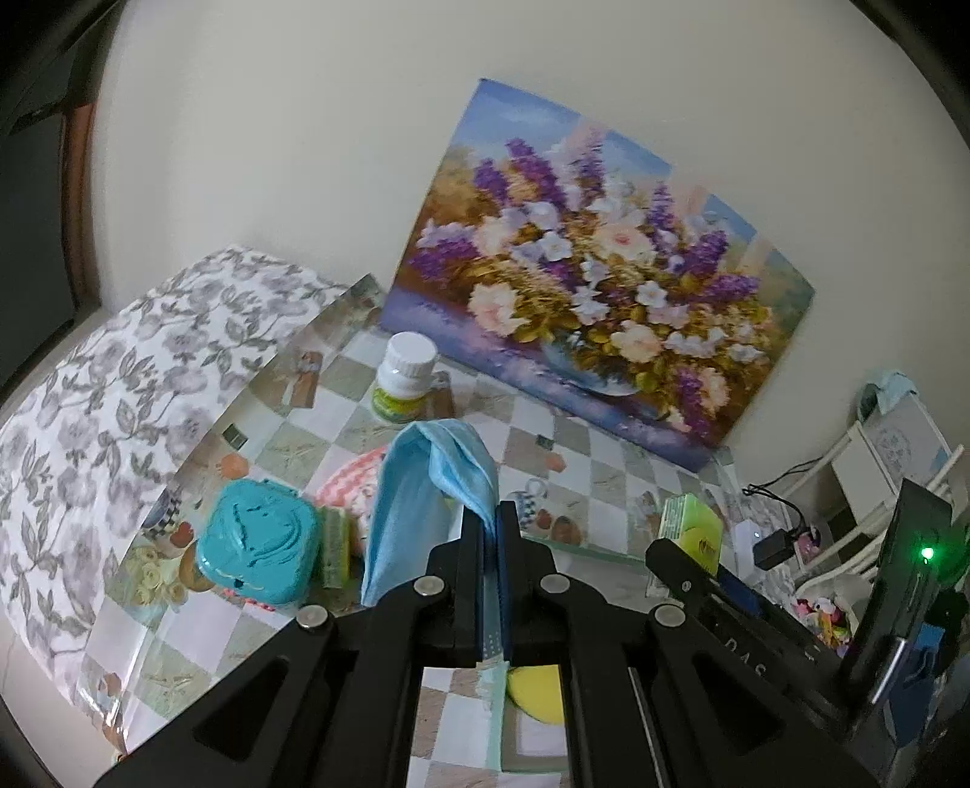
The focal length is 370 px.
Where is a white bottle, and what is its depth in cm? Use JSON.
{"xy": [405, 368], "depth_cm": 35.6}
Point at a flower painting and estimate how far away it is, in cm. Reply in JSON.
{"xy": [564, 263], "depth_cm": 45.7}
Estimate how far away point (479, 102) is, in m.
0.356
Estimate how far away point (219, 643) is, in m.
0.201
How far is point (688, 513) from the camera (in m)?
0.179
